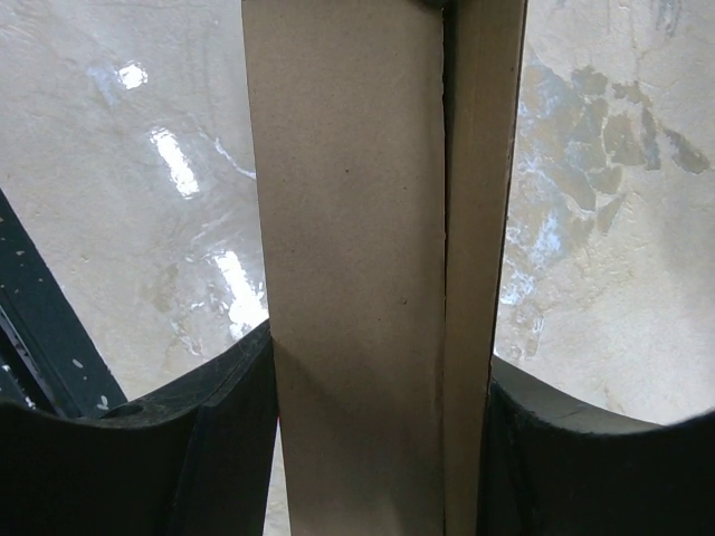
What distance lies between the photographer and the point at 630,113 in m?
0.231

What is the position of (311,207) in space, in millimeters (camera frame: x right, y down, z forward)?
(-14, -18, 115)

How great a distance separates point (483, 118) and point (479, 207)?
0.054 ft

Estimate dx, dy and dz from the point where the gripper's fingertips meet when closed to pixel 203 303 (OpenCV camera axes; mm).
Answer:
(-82, -3, 77)

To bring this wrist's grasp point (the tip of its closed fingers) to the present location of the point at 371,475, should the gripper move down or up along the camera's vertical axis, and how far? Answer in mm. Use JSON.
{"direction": "down", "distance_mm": 43}

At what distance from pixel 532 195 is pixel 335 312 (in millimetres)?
156

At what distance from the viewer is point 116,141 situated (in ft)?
0.700

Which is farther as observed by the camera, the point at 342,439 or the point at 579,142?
the point at 579,142

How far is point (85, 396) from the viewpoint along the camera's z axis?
227 mm

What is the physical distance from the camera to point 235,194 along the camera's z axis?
22.1 centimetres

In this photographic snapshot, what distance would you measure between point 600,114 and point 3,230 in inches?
12.18

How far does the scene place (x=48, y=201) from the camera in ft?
0.702

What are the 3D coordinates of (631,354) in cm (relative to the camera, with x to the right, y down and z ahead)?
(15.1, 4.5, 24.8)

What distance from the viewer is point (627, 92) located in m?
0.230

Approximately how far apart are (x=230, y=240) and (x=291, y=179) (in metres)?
0.120

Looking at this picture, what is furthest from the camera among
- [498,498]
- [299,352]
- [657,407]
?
[657,407]

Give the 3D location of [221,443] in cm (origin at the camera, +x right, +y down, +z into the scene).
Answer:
(-2.5, 2.9, 7.5)

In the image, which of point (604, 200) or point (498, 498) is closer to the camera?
point (498, 498)

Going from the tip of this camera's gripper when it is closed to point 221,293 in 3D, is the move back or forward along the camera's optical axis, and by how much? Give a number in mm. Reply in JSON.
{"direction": "forward", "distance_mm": 77}

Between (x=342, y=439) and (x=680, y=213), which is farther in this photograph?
(x=680, y=213)

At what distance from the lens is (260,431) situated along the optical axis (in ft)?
0.330

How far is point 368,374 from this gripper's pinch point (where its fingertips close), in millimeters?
26

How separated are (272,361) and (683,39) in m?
0.267

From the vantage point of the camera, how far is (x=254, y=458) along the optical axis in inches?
3.75

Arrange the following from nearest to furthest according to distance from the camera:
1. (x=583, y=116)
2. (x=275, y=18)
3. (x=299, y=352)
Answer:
(x=275, y=18) < (x=299, y=352) < (x=583, y=116)

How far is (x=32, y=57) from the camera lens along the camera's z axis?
206mm

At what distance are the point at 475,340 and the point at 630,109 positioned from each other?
0.206 meters
